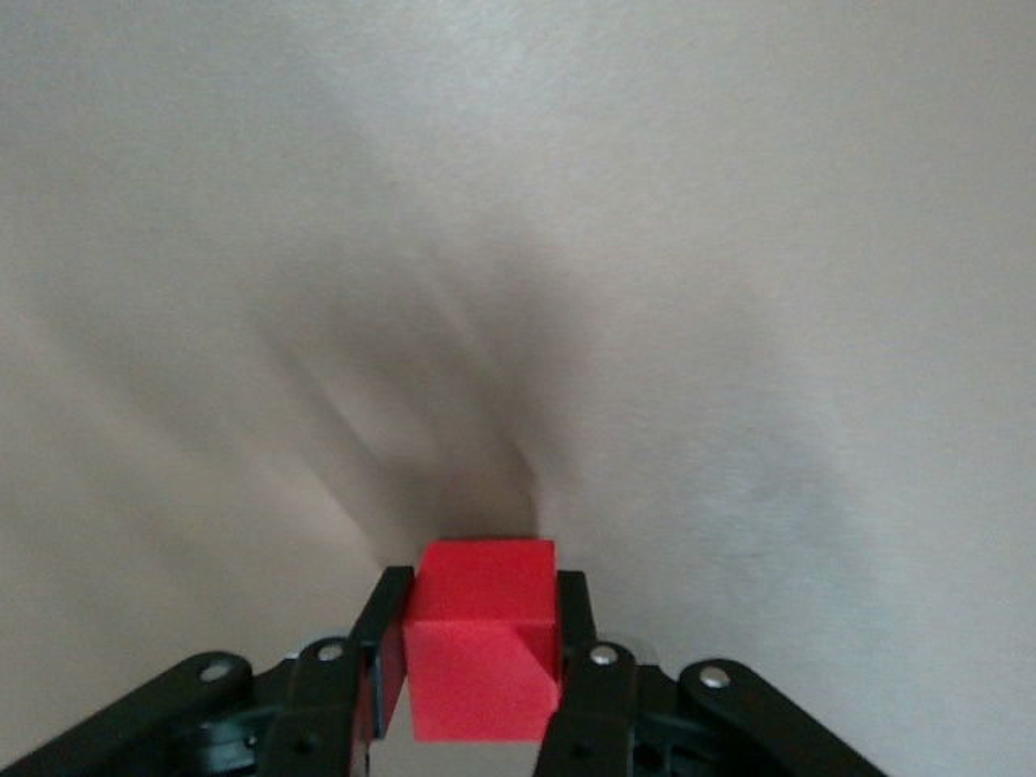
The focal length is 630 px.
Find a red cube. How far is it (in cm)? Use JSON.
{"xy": [479, 636], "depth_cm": 13.5}
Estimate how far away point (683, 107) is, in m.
0.145
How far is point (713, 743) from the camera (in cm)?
10.2
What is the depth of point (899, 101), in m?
0.143
